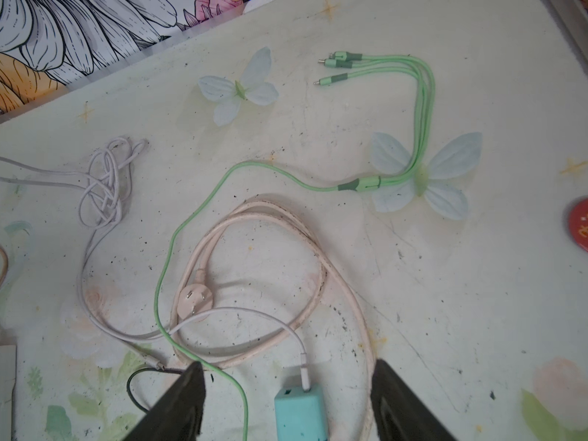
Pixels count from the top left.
**Question:** Starting at the gripper's fingertips, how far do you go along each camera axis (x right, y down, z forward) to get to the teal charger plug? Answer in inches as x, y, z.
**Answer:** 0.5, 3.5, 4.3

